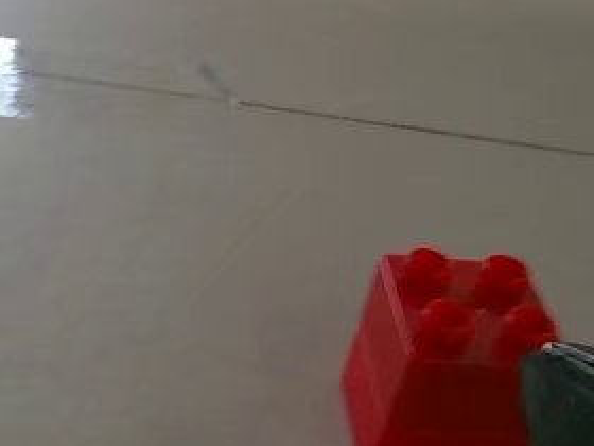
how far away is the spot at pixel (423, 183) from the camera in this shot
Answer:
about 26.2 cm
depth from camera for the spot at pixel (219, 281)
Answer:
about 20.4 cm
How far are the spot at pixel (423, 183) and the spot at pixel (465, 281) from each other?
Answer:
about 9.6 cm
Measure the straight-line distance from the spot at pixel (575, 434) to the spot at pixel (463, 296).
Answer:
about 7.3 cm
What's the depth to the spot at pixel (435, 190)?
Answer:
about 26.0 cm
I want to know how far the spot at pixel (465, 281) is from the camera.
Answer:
about 16.9 cm
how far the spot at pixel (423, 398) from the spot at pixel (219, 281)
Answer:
about 6.8 cm
